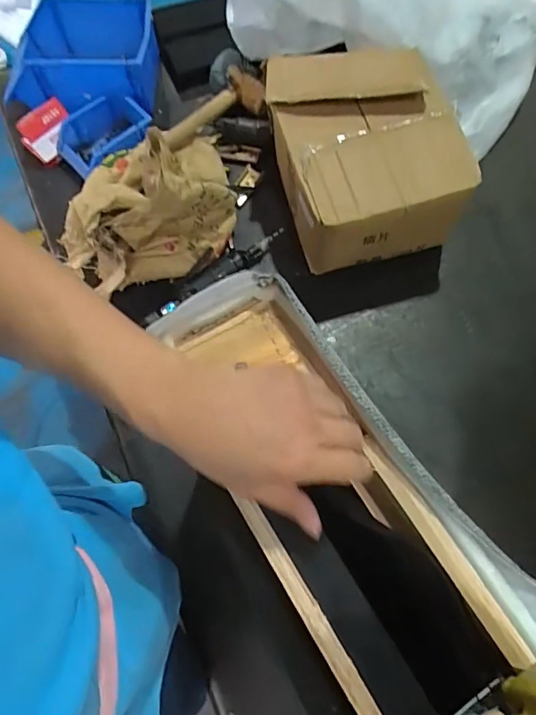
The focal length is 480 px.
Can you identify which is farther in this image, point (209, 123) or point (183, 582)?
point (209, 123)

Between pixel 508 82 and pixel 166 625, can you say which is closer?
pixel 166 625

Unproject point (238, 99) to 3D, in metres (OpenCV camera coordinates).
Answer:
(-0.063, -0.549, 1.029)

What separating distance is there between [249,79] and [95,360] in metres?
0.95

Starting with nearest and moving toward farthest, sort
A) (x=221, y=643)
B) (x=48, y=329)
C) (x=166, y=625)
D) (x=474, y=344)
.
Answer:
(x=48, y=329)
(x=166, y=625)
(x=221, y=643)
(x=474, y=344)

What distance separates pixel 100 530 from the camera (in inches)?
16.29

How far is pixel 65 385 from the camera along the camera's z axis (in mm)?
1299

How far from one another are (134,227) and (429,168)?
488mm

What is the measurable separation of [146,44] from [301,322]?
0.90 m

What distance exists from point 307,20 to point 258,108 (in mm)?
186

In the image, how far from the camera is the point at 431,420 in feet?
2.88

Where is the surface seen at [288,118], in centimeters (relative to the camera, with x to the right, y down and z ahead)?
(3.4, -40.8, 82.6)

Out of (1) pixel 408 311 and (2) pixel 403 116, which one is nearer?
(2) pixel 403 116

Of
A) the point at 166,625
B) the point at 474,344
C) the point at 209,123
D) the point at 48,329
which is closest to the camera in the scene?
the point at 48,329

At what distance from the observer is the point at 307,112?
2.702 feet

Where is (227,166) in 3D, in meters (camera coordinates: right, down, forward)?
(-0.087, -0.410, 1.040)

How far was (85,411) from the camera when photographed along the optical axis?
52.96 inches

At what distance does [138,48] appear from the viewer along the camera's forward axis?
0.98 meters

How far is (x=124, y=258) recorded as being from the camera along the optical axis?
89.7 cm

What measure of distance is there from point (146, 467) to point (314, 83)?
714 mm

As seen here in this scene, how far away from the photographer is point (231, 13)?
3.155 feet

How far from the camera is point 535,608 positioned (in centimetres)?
33.6

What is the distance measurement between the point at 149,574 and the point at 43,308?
0.969 feet
